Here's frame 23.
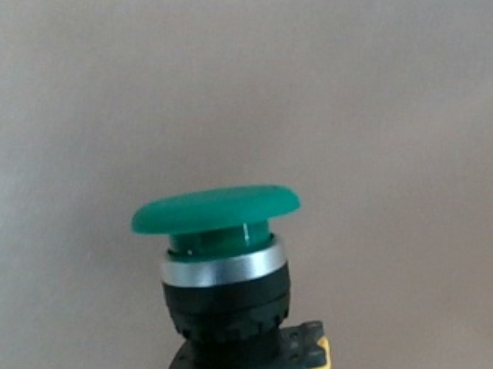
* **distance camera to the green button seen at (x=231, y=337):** 13.3 cm
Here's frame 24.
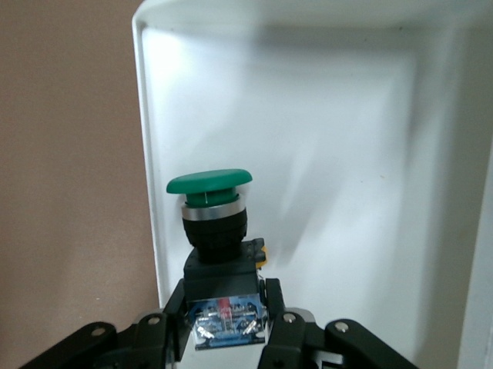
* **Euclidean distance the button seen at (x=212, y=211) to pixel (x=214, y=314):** 4.7 cm
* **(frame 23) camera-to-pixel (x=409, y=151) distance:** 28.3 cm
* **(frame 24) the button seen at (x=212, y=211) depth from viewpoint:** 13.3 cm
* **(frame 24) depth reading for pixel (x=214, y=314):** 13.4 cm
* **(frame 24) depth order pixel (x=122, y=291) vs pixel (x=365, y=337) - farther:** Pixel (x=122, y=291)
